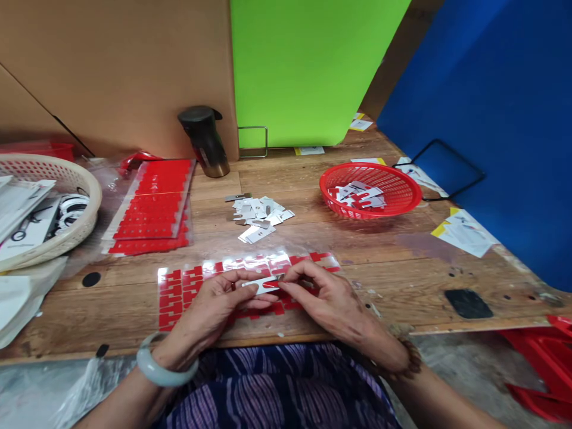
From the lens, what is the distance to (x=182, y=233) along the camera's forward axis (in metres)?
0.354

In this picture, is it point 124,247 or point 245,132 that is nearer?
point 124,247

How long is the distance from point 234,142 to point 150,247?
0.385 metres

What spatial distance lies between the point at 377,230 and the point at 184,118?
18.31 inches

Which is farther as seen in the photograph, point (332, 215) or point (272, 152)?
point (272, 152)

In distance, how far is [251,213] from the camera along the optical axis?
1.294 ft

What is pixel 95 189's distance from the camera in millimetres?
292

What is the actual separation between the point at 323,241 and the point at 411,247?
15.4cm

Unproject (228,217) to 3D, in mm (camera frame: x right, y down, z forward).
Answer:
(-124, 8, 391)

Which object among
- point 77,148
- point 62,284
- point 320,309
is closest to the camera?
point 320,309

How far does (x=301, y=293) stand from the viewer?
9.14 inches

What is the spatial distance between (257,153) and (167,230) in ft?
1.232

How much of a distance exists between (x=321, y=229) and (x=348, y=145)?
0.379 meters

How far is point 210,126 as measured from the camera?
0.341m

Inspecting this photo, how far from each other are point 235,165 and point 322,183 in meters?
0.260

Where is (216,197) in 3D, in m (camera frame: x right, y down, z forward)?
(-0.166, -0.053, 0.424)

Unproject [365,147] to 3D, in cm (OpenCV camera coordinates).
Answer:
(21.6, -25.0, 59.1)

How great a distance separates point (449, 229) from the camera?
0.438 meters

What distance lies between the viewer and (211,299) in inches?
7.73

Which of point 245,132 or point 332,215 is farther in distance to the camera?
point 245,132

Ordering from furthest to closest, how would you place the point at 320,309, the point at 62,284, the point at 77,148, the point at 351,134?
the point at 351,134
the point at 77,148
the point at 62,284
the point at 320,309

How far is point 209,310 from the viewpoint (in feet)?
0.600

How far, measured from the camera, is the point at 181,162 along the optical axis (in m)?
0.475
